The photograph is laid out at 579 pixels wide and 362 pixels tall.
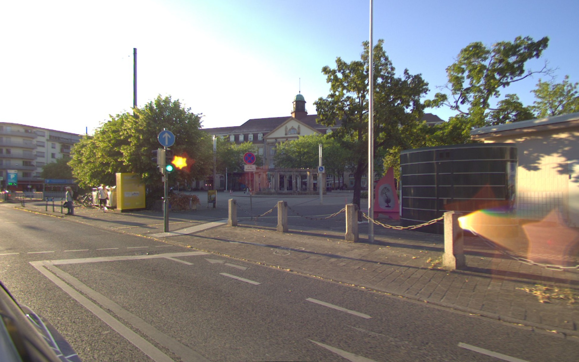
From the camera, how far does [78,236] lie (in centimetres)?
1053

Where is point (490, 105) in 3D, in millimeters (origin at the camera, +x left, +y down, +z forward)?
(-12132, -4304, 17804)

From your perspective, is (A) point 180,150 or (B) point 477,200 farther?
(A) point 180,150

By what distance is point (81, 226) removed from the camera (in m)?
14.2

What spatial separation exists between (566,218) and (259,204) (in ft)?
68.4

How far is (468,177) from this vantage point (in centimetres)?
876

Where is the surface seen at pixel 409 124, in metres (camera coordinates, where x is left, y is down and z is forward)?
(-5.17, -2.25, 12.51)

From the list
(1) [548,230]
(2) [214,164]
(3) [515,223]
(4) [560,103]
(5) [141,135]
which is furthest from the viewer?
(4) [560,103]

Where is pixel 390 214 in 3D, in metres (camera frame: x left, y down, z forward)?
(-4.86, 1.53, 13.85)

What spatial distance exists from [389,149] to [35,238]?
13.1 metres

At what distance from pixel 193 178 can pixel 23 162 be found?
87.3 m

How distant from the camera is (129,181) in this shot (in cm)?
1940

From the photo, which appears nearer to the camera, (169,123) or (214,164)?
(169,123)

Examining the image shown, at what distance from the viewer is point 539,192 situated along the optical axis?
1172 centimetres

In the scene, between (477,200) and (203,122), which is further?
(203,122)

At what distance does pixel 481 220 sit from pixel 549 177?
5368 mm

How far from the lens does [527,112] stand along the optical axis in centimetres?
1921

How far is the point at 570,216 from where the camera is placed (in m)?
11.0

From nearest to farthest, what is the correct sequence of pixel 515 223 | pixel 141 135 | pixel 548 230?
pixel 515 223 < pixel 548 230 < pixel 141 135

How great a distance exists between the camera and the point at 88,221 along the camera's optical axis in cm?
1597

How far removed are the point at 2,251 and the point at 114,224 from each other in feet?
23.4

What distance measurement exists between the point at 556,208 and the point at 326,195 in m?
31.9

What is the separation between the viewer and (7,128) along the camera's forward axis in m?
77.1
